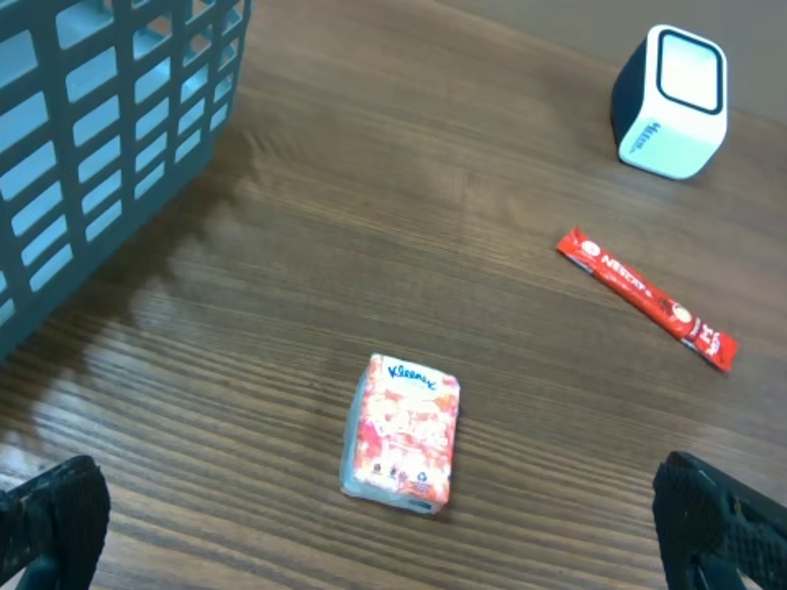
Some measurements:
- Should the TCP slide left or right to align with the red sachet at (712, 343)?
- Should be right.
- How far forward along the tool axis does the red sachet at (712, 343) sit relative to the gripper's fingertips? A rough figure will do.
- The red sachet at (712, 343): 0.27 metres.
